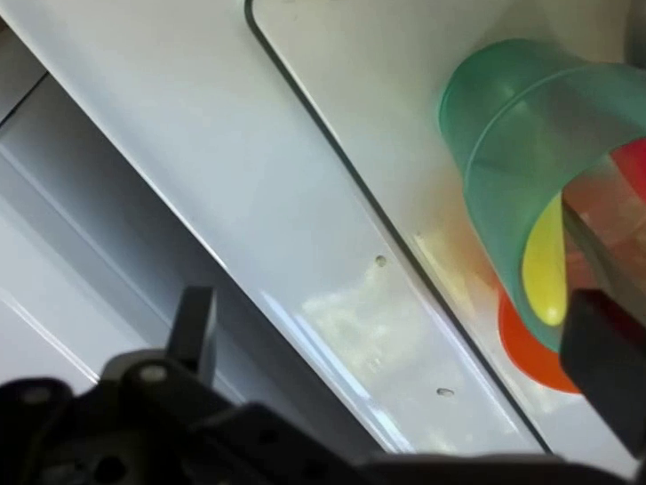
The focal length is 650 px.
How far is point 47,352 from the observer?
35.8 cm

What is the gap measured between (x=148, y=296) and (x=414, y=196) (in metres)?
0.170

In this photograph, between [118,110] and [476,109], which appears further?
[118,110]

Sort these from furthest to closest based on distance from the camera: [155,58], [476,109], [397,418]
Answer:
[397,418] → [155,58] → [476,109]

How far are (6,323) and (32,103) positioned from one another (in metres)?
0.139

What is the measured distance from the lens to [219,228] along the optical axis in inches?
13.13

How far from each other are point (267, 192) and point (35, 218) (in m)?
0.123

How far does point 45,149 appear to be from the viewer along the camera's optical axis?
369mm

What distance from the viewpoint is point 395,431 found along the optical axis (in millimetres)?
421

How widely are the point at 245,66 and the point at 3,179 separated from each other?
13.9cm

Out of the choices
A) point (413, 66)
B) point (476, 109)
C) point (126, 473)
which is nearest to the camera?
point (126, 473)

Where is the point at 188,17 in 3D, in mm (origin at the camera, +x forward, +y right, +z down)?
(283, -59, -99)

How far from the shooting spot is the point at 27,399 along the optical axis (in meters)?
0.101

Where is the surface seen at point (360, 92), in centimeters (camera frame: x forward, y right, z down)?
(31.3, 1.7, -7.1)

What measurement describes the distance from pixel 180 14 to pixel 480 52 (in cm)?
13.6

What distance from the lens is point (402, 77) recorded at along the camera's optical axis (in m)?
0.312

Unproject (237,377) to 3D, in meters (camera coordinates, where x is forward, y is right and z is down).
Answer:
(0.440, -0.058, 0.092)

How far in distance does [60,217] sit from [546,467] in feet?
1.021

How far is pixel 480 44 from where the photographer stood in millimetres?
309

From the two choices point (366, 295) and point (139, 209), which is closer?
point (366, 295)

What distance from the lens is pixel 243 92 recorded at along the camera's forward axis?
304 millimetres

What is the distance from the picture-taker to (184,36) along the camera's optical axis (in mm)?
287

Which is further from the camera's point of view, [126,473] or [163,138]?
[163,138]
